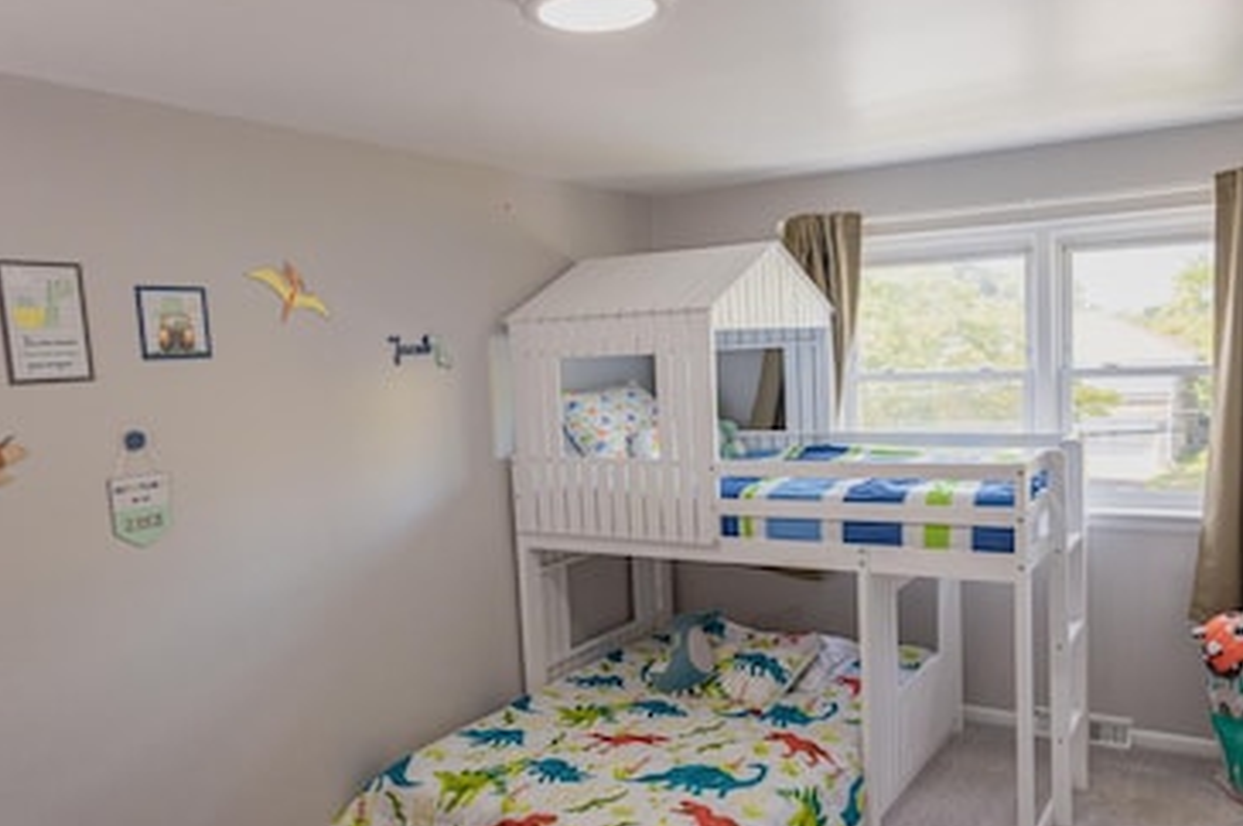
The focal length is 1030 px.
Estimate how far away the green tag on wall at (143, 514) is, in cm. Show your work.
Endpoints: (138, 474), (138, 547)
True span ≈ 19.0 cm
Span in pixels = 547 - 474 = 73 px
Distance from the camera = focal length * true span / span in pixels = 1030 * 19.0 / 73 = 268.1 cm
